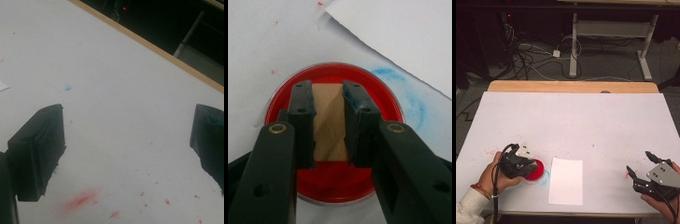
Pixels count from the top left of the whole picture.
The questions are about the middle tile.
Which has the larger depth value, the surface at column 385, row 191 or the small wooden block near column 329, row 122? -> The small wooden block near column 329, row 122
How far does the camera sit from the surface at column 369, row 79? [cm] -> 11.6 centimetres
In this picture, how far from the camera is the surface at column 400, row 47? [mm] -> 138 millimetres
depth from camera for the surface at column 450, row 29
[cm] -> 14.5 centimetres
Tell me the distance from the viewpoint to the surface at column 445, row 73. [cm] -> 13.8 centimetres
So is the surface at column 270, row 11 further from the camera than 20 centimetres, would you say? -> No
